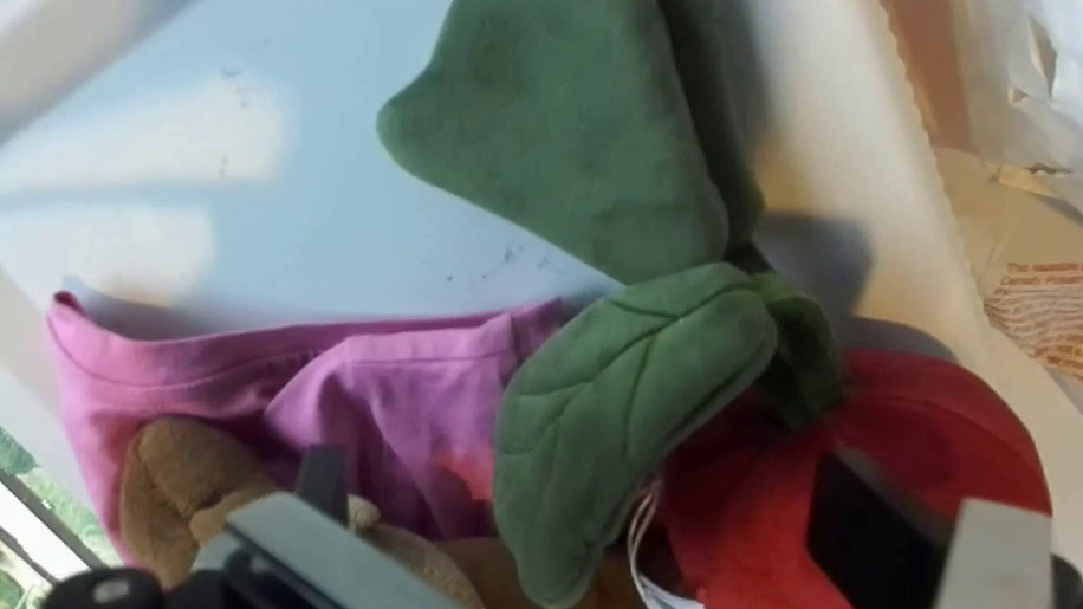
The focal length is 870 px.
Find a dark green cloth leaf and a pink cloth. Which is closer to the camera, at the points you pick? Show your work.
Dark green cloth leaf: pixel (659, 352), depth ≈ 17.1 cm
Pink cloth: pixel (386, 388), depth ≈ 24.0 cm
Depths: 17.1 < 24.0
Closer to the camera: dark green cloth leaf
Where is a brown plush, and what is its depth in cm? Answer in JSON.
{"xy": [192, 477], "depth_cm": 23.3}
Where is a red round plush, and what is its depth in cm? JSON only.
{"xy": [921, 415], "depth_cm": 18.1}
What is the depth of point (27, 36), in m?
0.21
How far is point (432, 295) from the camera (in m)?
0.24
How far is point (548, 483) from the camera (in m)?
0.18
